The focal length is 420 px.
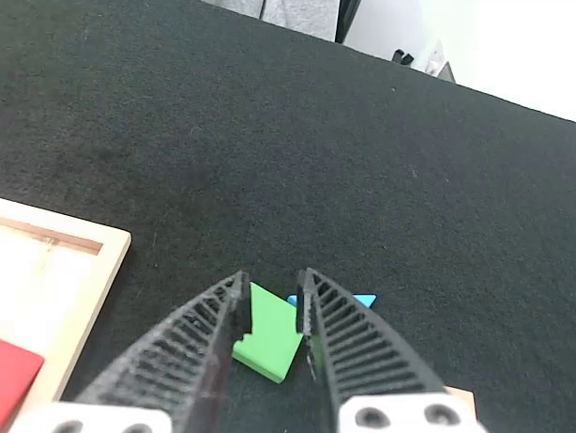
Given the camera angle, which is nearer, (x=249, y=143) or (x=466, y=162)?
(x=249, y=143)

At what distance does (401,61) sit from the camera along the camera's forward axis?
3.325 feet

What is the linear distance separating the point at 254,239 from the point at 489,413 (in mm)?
149

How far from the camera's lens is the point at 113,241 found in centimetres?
21.0

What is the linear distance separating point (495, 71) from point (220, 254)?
27.98 inches

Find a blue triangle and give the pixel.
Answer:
(365, 298)

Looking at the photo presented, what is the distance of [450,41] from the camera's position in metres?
0.873

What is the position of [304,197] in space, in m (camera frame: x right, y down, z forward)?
(0.011, -0.012, 0.274)

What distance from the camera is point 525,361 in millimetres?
239

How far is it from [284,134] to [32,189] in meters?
0.164

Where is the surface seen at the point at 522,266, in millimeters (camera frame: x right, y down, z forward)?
(154, 33, 284)

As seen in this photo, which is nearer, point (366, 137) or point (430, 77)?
point (366, 137)

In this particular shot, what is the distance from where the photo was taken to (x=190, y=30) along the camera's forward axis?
363 millimetres

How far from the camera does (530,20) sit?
2.268ft

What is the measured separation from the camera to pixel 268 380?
0.196 meters

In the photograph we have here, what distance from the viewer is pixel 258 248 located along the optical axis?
0.240 metres

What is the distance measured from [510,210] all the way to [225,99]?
227 millimetres
